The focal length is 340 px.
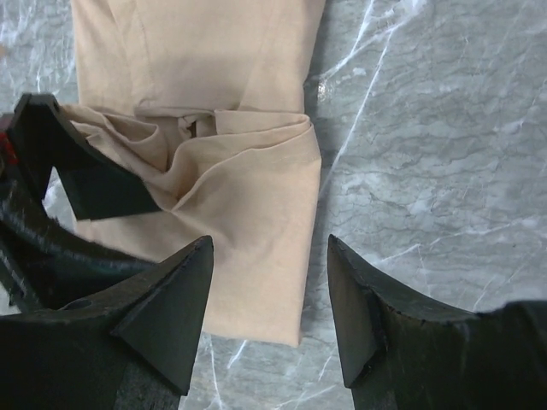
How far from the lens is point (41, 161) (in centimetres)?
21.6

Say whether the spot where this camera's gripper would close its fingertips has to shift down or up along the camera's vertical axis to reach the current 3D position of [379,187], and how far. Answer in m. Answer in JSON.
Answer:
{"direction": "up", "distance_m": 0.030}

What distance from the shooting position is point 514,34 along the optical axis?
0.671 feet

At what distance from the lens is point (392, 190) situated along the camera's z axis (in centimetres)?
24.8

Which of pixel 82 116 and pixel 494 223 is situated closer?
pixel 494 223

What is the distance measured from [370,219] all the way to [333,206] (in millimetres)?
30

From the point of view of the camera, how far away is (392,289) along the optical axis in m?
0.09

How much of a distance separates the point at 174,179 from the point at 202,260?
15.2cm

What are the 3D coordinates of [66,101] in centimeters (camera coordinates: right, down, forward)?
(-20.7, -9.9, 32.2)

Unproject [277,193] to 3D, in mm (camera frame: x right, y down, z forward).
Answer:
(-2, -7, 257)

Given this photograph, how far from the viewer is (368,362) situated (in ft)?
0.26

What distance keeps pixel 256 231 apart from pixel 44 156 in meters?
0.15

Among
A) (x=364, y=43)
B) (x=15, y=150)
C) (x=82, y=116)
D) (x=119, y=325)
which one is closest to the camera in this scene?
(x=119, y=325)

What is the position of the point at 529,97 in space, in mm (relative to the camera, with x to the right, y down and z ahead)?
(157, -66, 209)

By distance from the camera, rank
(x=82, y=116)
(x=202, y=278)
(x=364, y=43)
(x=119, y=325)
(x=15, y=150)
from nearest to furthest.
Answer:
(x=119, y=325) → (x=202, y=278) → (x=15, y=150) → (x=364, y=43) → (x=82, y=116)

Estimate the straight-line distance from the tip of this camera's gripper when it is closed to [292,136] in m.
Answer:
0.10

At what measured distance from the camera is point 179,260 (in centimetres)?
11.2

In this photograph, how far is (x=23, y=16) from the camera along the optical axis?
0.31 meters

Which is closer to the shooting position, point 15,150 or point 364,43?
point 15,150

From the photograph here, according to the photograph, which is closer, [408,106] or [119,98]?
[408,106]

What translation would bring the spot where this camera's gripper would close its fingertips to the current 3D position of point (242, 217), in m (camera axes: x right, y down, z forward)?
(-0.025, -0.007, 0.117)

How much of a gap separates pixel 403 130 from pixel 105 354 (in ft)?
0.74

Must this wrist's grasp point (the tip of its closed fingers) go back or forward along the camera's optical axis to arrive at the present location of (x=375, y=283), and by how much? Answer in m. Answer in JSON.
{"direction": "back", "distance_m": 0.057}

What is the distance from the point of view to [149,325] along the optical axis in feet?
0.26

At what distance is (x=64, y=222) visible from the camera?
361 millimetres

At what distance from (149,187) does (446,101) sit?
22.6cm

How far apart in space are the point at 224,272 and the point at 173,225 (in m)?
0.06
